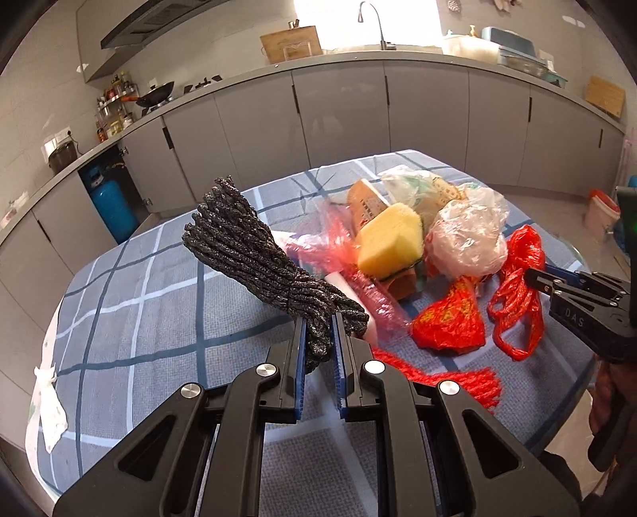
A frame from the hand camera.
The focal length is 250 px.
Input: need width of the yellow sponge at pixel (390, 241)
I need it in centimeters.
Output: 6.6 centimeters
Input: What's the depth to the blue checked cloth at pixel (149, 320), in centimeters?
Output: 25.7 centimeters
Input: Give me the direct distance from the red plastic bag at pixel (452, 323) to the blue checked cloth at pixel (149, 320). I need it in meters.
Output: 0.333 meters
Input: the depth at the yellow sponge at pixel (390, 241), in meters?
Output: 0.178 meters
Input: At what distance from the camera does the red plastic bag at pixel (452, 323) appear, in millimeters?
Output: 166 millimeters
